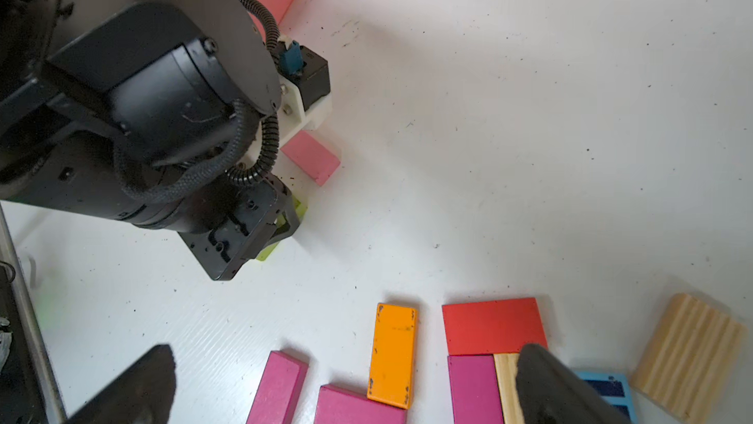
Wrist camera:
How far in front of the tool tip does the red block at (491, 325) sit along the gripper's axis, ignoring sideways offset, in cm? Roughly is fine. 10 cm
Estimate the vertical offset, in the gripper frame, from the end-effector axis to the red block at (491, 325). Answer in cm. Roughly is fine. down 10 cm
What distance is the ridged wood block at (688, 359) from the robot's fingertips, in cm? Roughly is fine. 22 cm
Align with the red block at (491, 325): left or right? right
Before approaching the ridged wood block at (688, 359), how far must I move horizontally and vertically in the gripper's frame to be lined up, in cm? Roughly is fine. right 20 cm, then down 9 cm
